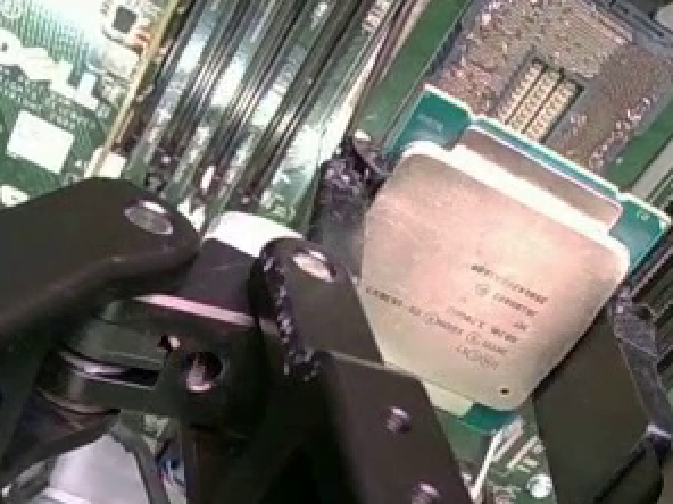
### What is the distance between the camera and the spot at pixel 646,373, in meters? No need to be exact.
0.14

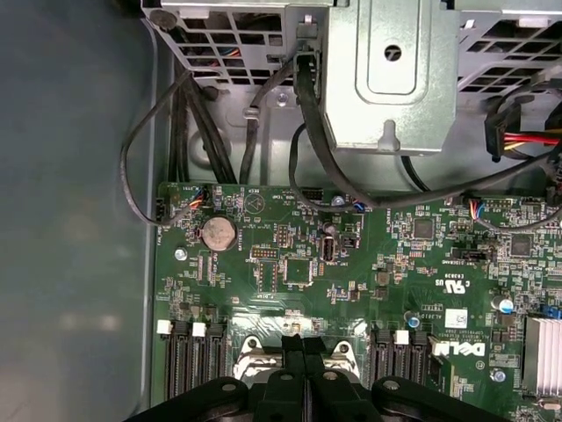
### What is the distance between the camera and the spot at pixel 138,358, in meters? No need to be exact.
0.20

